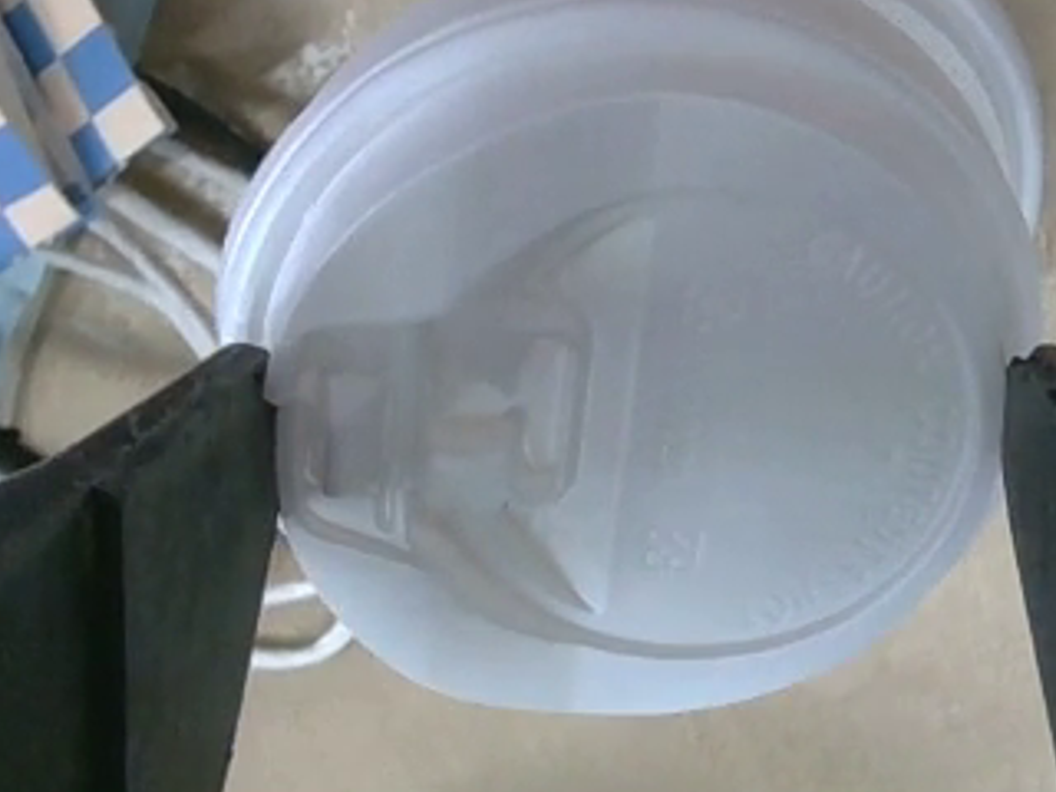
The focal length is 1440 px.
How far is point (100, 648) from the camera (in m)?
0.10
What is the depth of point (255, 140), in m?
0.27
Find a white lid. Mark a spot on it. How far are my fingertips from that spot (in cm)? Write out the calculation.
Where the fingertips would meet: pixel (644, 378), depth ≈ 15.0 cm
White lid: pixel (638, 272), depth ≈ 14.6 cm
Forward = object depth - fingertip depth = 14.6 - 15.0 = -0.4 cm
Right of the fingertips ≈ -0.1 cm
Down from the fingertips ≈ -1.1 cm
Distance = sqrt(forward^2 + right^2 + down^2) = sqrt((-0.4)^2 + (-0.1)^2 + (-1.1)^2) = 1.2 cm
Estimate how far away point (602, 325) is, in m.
0.15
